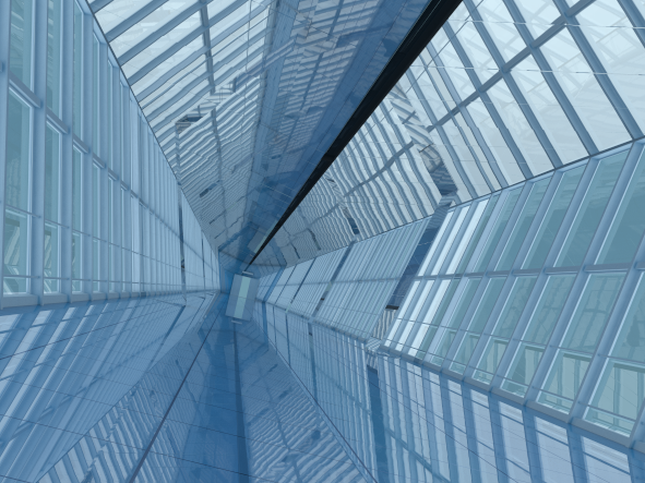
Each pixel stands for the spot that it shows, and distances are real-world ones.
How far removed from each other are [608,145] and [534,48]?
23.5 feet

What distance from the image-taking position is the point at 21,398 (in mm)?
4427

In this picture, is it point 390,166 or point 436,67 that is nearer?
point 436,67

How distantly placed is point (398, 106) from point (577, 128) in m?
3.28

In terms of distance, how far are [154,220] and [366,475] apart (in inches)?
763

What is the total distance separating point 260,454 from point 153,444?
620 millimetres

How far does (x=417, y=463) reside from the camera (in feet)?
18.5

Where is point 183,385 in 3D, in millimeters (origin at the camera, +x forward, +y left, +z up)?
(6581, 923, -905)

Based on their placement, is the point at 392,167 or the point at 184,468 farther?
the point at 392,167

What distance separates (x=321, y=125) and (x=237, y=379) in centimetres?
889

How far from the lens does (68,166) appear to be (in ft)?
43.0

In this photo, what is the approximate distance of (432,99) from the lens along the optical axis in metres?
12.9

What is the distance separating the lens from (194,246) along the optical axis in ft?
140

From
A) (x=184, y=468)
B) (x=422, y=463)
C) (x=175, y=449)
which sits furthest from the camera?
(x=422, y=463)

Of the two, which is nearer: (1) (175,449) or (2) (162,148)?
(1) (175,449)

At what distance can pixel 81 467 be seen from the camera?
338 cm

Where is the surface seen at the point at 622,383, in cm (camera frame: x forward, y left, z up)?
(3115, -917, -405)

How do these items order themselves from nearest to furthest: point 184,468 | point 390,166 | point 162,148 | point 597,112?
point 184,468 → point 597,112 → point 390,166 → point 162,148

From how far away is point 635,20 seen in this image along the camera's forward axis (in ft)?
28.9

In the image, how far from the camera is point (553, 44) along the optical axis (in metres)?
9.76

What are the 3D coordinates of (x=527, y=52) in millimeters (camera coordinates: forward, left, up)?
(10166, -2278, 2047)

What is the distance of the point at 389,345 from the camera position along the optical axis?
2399cm

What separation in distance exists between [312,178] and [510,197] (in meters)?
18.1
